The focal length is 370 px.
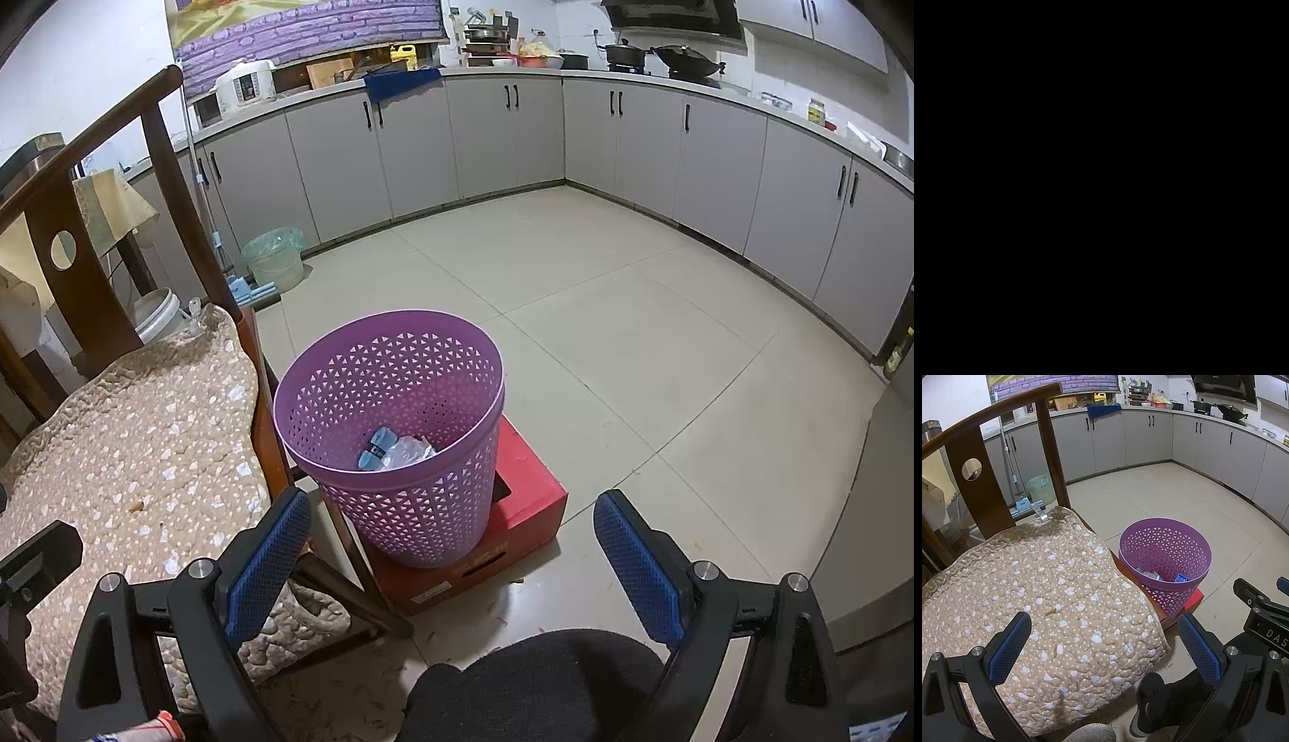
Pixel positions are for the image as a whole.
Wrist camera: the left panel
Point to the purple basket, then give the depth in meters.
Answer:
[393, 435], 0.481 meters

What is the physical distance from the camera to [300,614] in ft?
0.610

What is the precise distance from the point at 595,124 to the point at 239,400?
2.161 metres

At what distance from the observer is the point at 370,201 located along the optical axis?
1594 mm

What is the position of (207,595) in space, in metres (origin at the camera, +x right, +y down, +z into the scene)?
(-0.051, 0.045, 0.052)

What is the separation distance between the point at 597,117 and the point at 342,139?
1347 millimetres

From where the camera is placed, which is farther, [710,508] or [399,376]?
[710,508]

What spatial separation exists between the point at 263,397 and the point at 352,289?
106.8cm

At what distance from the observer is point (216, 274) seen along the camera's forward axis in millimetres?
383

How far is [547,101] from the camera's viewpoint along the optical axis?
1.667 m

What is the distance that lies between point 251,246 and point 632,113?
1912 mm

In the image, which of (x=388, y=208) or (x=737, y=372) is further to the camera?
(x=388, y=208)

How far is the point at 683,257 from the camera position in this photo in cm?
135.1

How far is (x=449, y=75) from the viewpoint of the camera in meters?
1.358

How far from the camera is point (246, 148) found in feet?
3.749

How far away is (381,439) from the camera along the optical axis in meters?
0.472

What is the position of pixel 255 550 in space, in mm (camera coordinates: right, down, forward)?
(-47, 42, 70)

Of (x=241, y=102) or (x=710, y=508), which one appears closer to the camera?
(x=710, y=508)
